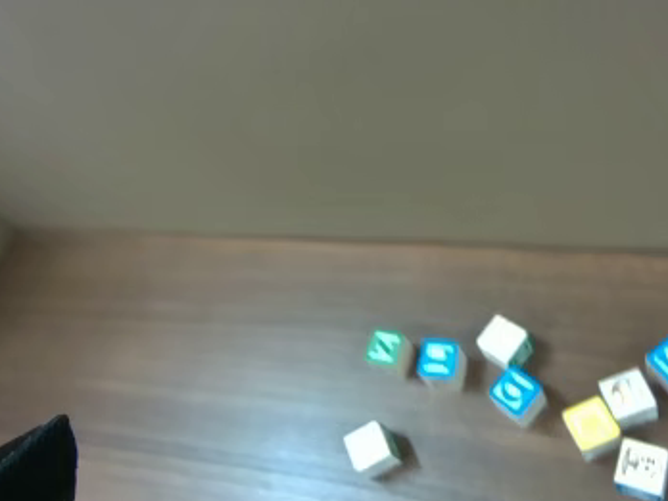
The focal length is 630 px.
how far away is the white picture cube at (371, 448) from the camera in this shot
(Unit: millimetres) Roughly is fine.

It's roughly 487 mm from the lens.

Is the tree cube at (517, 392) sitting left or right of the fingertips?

Right for the tree cube at (517, 392).

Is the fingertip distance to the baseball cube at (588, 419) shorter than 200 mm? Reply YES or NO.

NO.

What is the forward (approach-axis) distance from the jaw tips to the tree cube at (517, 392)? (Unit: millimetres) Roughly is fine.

303 mm or so.

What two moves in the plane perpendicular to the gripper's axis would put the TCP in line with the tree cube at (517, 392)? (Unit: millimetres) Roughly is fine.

To center the tree cube at (517, 392) on the tool axis, the gripper moves 104 mm right and 235 mm down.

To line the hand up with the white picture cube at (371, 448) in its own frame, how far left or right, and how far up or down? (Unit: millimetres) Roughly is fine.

The gripper should go 6 mm left and 287 mm down.

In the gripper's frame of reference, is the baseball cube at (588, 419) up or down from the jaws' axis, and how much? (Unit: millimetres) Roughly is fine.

The gripper's vertical error to the baseball cube at (588, 419), expressed in its own frame, is 233 mm down.

